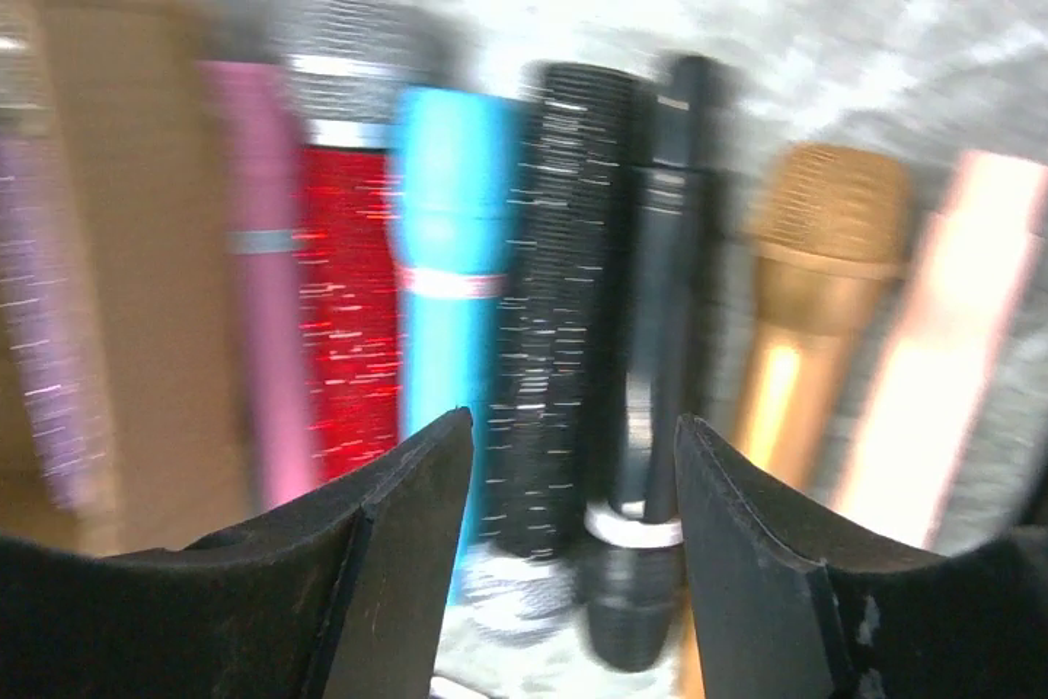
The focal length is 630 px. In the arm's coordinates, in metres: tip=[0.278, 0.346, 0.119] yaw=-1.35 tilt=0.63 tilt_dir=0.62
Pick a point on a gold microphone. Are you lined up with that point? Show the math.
Gold microphone: at (826, 232)
Going straight down, the gripper lands at: (643, 336)
Offset right in the image: about 0.057 m
Offset up in the image: about 0.038 m
Image right, in the arm's axes = (cos(yaw), sin(yaw)) = (cos(-1.35), sin(-1.35)) = (0.219, -0.976)
Image up, in the arm's axes = (-sin(yaw), cos(yaw)) = (0.976, 0.219)
Move = offset right * image right + offset up * image up = 0.057 * (0.219, -0.976) + 0.038 * (0.976, 0.219) = (0.050, -0.047) m
New position = tip + move = (0.278, 0.346) + (0.050, -0.047) = (0.328, 0.299) m
Length of the move = sqrt(0.050^2 + (-0.047)^2) = 0.069 m
Lined up (within 0.02 m)? 0.069 >= 0.02, so no
